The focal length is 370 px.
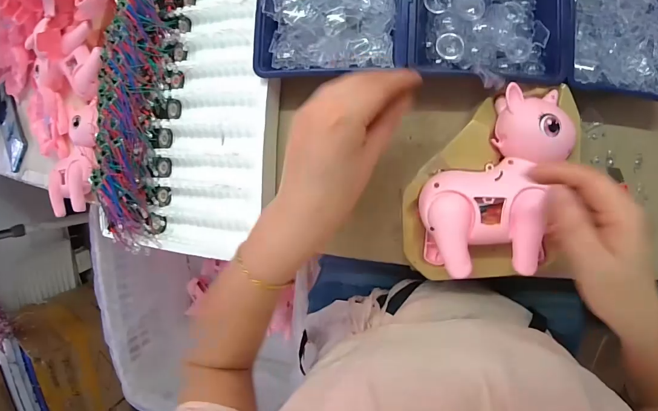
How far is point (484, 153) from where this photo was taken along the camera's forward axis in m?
0.297

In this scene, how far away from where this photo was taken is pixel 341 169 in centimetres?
23.1

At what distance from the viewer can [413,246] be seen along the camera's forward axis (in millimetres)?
326

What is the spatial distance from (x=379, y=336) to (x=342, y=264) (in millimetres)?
171

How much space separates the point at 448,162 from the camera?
0.308 meters

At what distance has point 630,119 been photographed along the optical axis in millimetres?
297

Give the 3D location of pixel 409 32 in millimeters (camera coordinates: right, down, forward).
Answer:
(64, -148, 287)

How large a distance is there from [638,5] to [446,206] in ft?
0.922

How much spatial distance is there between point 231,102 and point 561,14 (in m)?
0.347

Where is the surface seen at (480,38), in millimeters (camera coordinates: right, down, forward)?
(132, -151, 291)

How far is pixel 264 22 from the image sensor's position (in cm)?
32.0

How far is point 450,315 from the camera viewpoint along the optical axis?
1.178ft

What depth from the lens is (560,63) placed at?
0.854 feet

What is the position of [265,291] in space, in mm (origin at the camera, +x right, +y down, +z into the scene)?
(-50, 65, 277)

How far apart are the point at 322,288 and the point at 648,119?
461 millimetres

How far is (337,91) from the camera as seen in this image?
9.23 inches

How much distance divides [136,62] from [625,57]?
526 millimetres

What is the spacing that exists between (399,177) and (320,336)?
0.243 metres
